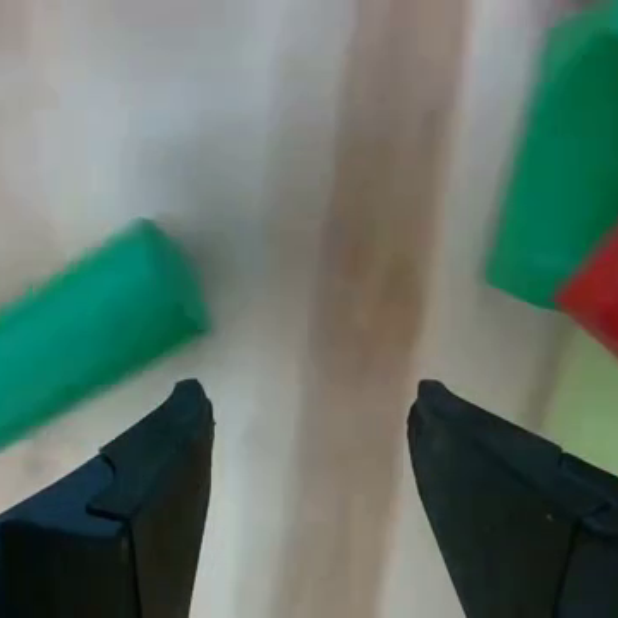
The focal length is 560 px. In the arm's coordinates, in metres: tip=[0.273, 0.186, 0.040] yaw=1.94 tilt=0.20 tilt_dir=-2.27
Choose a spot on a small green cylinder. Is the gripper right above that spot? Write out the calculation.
Small green cylinder: pixel (60, 337)
Going straight down, the gripper lands at: (310, 365)
Error right in the picture ≈ -0.050 m
Error up in the picture ≈ 0.014 m
Picture right, in the arm's axes = (cos(yaw), sin(yaw)) = (cos(1.94), sin(1.94)) = (-0.361, 0.933)
Picture up, in the arm's axes = (-sin(yaw), cos(yaw)) = (-0.933, -0.361)
Move = error right · picture right + error up · picture up = -0.050 · (-0.361, 0.933) + 0.014 · (-0.933, -0.361) = (0.005, -0.052) m
New position = tip + move = (0.273, 0.186) + (0.005, -0.052) = (0.278, 0.134) m
Distance to move = √(0.005² + (-0.052)²) = 0.052 m
Lined up (within 0.02 m)? 0.052 ≥ 0.02, so no
